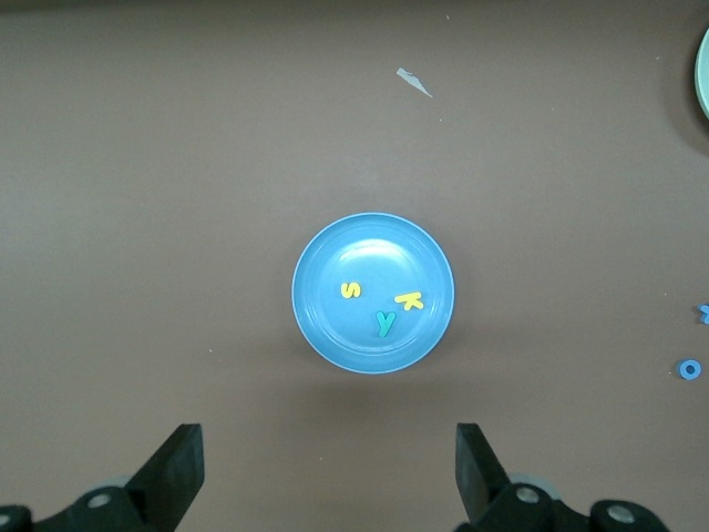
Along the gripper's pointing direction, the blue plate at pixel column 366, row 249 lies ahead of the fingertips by 15.0 inches.
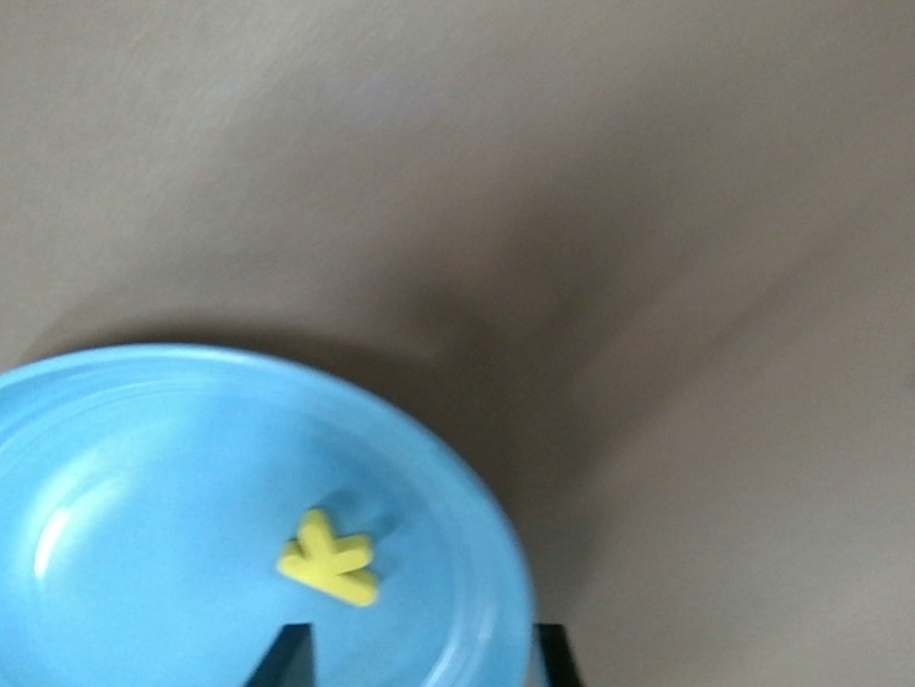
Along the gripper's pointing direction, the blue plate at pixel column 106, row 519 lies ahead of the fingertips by 1.5 inches.
